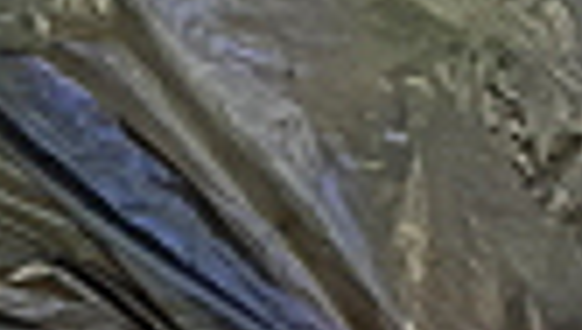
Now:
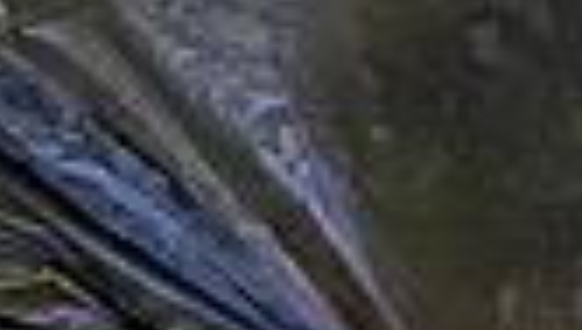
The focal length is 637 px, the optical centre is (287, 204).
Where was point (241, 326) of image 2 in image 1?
[248, 318]
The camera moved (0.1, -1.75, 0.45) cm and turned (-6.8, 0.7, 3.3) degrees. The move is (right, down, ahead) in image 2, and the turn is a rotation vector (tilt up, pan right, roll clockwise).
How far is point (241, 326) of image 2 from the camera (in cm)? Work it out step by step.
Same point in image 1: (248, 318)
Lens distortion: small
Corrected for the turn = (248, 318) rotated by (6.8, -0.7, -3.3) degrees = (245, 244)
Disparity in y = 244 - 326 = -82 px
Pixels from centre = 244 - 204 = 40 px
Depth = (focal length · move down - pixels from centre · move ahead) / disparity = (637 · (-1.75) - 40 · 0.45) / (-82) = (-1114.75 - 18) / (-82) = -1132.75 / (-82) = 13.8 cm
